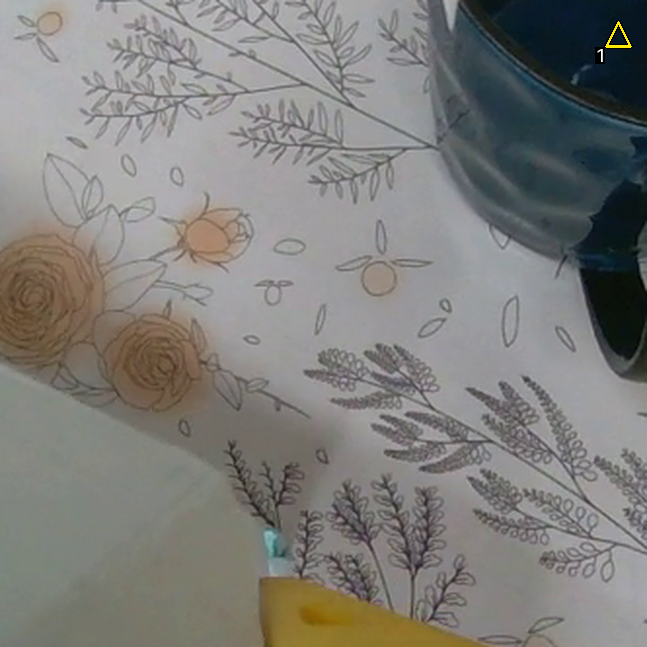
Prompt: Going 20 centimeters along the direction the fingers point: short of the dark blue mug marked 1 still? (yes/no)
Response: No.

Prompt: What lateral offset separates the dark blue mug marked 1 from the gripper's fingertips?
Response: Around 9.8 centimeters to the right.

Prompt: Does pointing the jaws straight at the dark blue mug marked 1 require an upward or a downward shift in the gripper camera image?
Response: Shift up.

